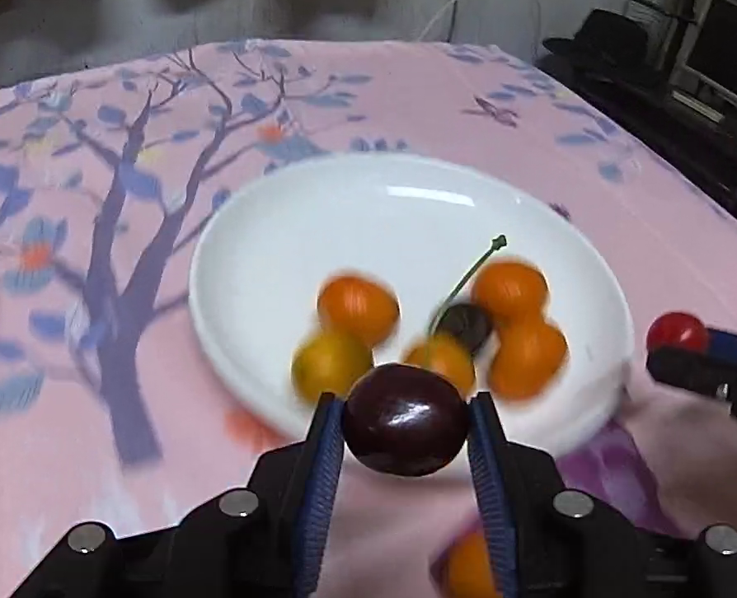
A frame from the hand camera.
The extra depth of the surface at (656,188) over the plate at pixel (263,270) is 5.7 in.
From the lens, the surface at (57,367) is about 9.3 in away.
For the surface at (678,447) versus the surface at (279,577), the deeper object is the surface at (678,447).
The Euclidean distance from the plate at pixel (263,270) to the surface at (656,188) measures 15.4 in.
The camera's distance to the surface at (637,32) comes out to 40.1 in.
